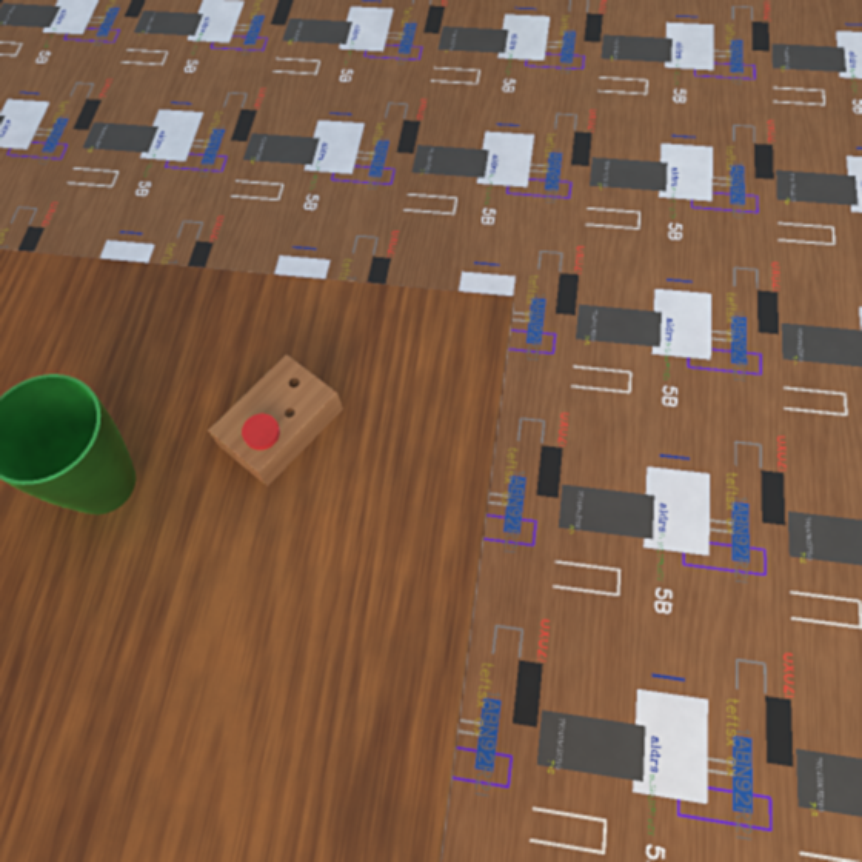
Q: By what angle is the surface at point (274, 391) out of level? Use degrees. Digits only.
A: 0
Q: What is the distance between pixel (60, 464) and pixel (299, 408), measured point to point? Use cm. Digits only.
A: 19.4
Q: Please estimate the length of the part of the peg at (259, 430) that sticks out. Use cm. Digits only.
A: 0.6
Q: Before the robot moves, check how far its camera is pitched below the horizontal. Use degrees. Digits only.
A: 64
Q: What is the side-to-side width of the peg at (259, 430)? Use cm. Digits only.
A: 2.9
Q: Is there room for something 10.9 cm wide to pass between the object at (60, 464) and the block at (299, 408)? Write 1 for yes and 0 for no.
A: 0
